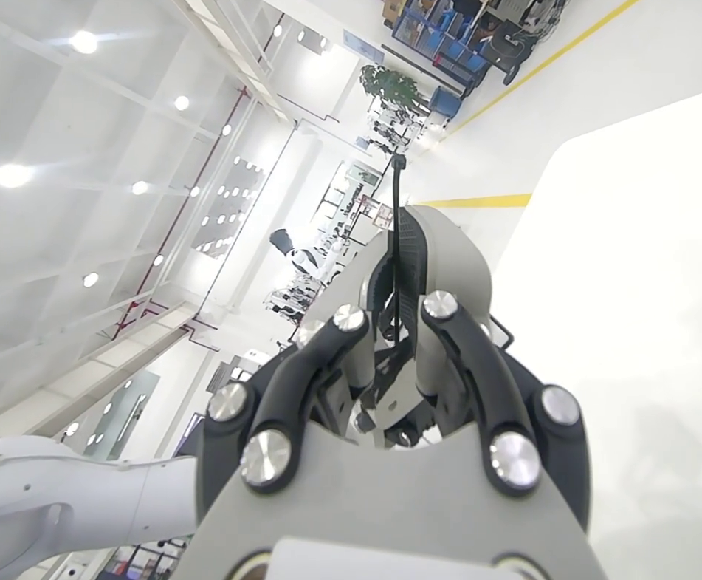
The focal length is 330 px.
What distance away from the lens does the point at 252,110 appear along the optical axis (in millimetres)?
7059

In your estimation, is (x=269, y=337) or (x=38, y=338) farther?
(x=269, y=337)

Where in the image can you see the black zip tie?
(396, 231)

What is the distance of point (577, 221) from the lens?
20.90 inches

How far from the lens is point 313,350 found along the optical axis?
0.09 metres

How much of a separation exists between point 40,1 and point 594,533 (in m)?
5.91

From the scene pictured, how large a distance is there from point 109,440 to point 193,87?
21.085 feet

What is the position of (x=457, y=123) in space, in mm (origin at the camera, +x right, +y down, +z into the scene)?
(1671, -2610, 4585)

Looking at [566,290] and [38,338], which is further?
[38,338]

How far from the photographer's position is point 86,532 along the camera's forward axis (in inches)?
18.95

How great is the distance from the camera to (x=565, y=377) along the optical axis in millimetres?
454

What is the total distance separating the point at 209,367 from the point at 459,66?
7.31 metres

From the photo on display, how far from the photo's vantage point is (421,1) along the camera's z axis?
358.1 centimetres

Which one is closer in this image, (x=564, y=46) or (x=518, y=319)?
(x=518, y=319)

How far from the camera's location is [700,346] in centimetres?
30.5

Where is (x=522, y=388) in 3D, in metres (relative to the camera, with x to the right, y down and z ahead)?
(0.040, 0.022, 0.077)

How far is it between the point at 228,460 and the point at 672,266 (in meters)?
0.50

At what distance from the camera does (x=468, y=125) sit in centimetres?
403.3
